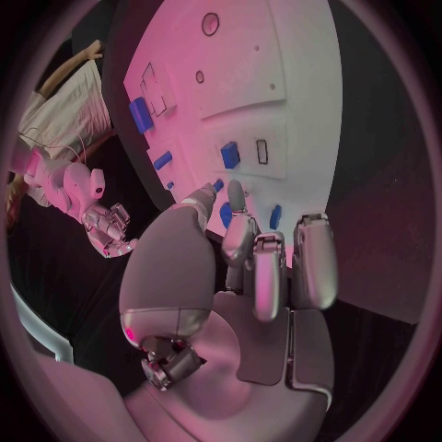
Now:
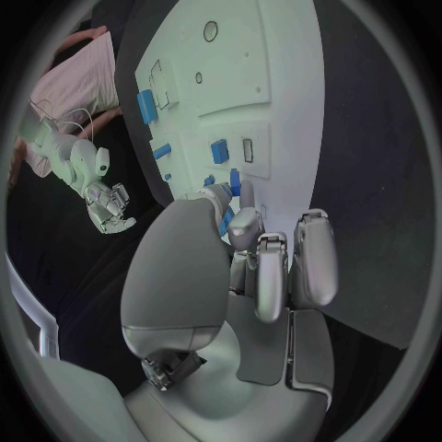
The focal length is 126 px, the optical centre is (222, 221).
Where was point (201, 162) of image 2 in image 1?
[207, 167]
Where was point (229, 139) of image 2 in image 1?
[240, 141]
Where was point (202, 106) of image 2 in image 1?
[206, 107]
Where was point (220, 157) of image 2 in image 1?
[232, 162]
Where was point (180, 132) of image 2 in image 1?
[180, 138]
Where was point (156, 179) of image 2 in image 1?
[157, 189]
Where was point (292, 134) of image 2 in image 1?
[309, 133]
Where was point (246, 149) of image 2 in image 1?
[260, 151]
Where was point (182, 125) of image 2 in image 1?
[183, 130]
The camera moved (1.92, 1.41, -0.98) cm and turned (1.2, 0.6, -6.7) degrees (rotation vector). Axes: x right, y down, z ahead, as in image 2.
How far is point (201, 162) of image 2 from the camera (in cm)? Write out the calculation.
In image 1: (207, 167)
Lens distortion: too large to triangulate
Depth by eye: about 21.6 cm
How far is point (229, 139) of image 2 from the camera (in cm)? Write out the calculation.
In image 1: (240, 141)
Lens distortion: too large to triangulate
Depth by eye: about 14.8 cm
